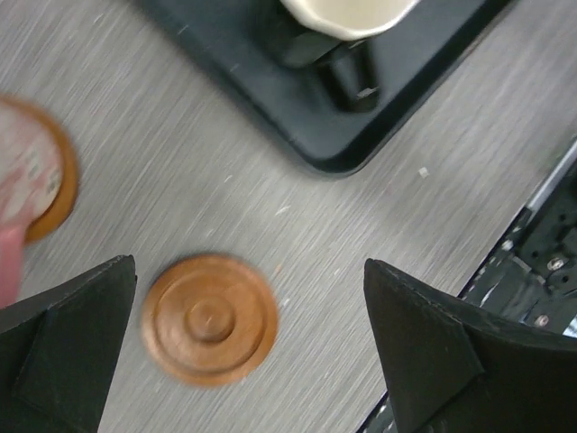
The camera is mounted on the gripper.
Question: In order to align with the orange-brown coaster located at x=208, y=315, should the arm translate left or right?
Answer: left

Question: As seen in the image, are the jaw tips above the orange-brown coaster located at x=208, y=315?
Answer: yes

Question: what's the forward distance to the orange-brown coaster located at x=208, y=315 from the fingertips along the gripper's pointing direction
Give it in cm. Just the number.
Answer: 6.0

